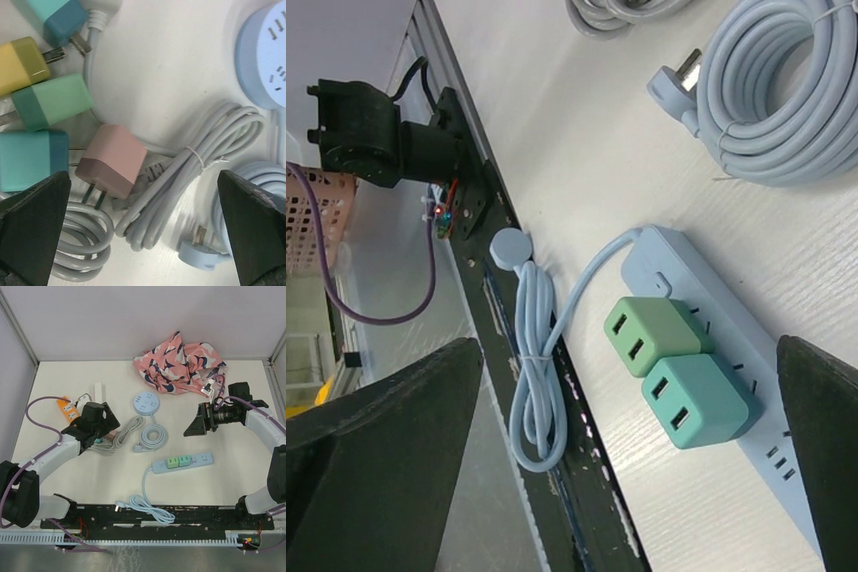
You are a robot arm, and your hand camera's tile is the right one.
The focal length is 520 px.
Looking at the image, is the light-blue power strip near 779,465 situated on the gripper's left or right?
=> right
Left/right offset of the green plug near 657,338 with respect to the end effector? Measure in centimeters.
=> right: 1.4
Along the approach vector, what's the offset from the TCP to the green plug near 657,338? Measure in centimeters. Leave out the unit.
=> 6.0
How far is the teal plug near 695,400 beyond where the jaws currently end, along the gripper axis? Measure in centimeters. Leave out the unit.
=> 2.6
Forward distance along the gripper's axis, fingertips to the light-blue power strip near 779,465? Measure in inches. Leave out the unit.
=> 0.4
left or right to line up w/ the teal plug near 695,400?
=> right
